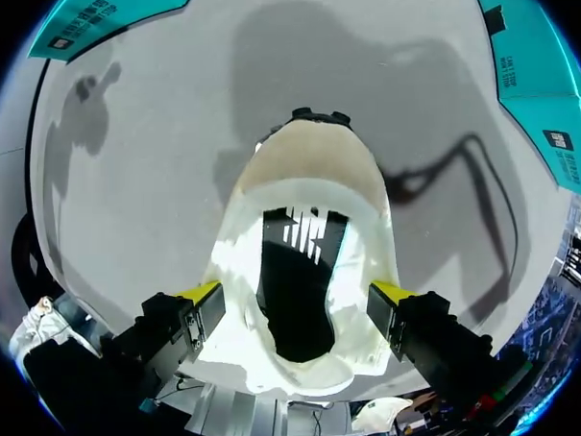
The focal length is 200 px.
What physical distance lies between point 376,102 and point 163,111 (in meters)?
0.201

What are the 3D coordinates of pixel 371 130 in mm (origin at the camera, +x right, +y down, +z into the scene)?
(68, -74, 152)

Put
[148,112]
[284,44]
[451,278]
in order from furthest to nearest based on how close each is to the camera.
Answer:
1. [451,278]
2. [148,112]
3. [284,44]

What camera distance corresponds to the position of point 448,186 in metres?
0.160

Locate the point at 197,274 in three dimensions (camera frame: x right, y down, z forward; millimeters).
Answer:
(-105, 63, 206)

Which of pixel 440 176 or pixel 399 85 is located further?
pixel 440 176

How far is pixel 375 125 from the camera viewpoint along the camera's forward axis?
0.493 feet

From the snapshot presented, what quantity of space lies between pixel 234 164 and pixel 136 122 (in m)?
0.133

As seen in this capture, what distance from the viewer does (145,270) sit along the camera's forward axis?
0.698 feet

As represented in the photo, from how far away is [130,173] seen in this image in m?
0.174

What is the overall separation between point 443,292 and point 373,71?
0.888ft

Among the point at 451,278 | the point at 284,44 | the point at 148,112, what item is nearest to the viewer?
the point at 284,44

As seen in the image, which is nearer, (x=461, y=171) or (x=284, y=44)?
(x=284, y=44)

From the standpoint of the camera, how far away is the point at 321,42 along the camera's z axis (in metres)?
0.129

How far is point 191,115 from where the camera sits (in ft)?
0.509

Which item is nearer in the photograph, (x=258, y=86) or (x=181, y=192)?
(x=258, y=86)

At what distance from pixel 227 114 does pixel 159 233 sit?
0.479 ft

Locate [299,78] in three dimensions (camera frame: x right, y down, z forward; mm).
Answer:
(7, -117, 142)

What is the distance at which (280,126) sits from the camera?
0.510ft

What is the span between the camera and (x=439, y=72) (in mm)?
124

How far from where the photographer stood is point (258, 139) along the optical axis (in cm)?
16.0

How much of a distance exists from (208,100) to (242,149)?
0.059m
